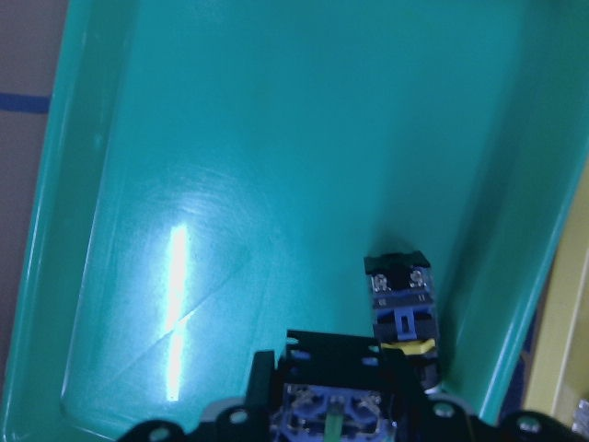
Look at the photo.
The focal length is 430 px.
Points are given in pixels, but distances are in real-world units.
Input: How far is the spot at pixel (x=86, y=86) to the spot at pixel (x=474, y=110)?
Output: 19.5 centimetres
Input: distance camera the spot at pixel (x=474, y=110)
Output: 21.4 centimetres
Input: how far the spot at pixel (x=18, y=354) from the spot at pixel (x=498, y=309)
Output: 25.2 centimetres
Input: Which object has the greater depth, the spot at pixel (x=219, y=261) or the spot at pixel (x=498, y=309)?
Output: the spot at pixel (x=219, y=261)
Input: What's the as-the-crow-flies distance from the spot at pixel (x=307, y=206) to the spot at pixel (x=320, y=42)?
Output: 8.4 centimetres
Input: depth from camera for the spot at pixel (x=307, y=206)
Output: 23.0 centimetres
